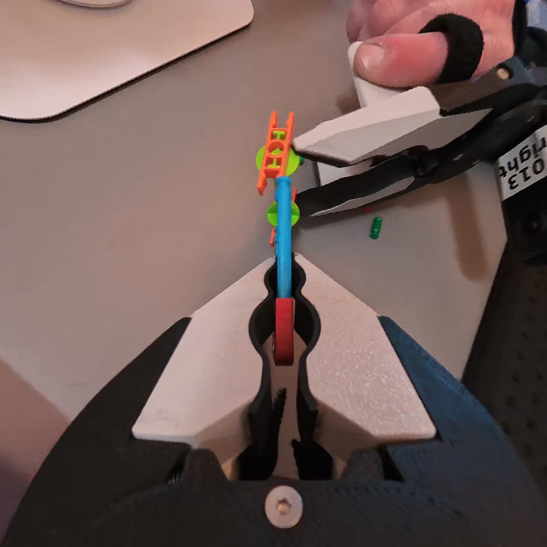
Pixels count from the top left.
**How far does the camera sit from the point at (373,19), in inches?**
approximately 6.9 in

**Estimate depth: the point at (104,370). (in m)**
approximately 0.144 m

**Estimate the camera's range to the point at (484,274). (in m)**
approximately 0.284 m

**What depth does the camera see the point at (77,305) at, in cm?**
approximately 14.9 cm

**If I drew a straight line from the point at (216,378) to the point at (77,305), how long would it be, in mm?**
approximately 108 mm

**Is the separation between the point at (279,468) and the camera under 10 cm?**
no

